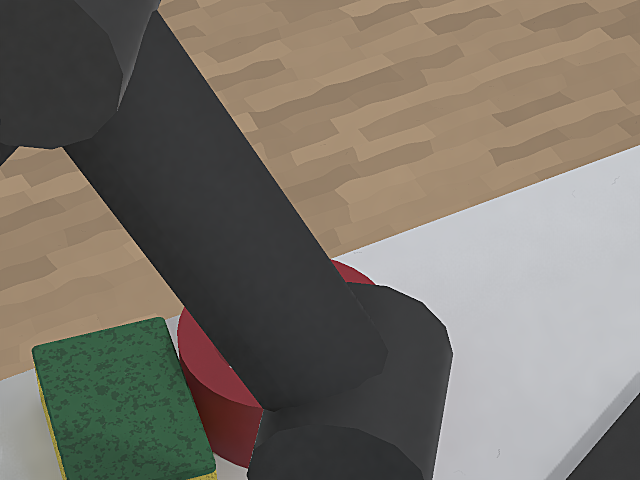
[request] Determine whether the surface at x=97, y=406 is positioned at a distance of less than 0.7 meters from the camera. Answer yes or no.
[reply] No
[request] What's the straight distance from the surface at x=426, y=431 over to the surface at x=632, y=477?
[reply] That's roughly 0.246 meters.
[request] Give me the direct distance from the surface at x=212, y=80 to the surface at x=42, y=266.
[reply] roughly 0.384 meters
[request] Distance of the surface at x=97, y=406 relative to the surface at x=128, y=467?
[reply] About 0.043 meters, straight-line.
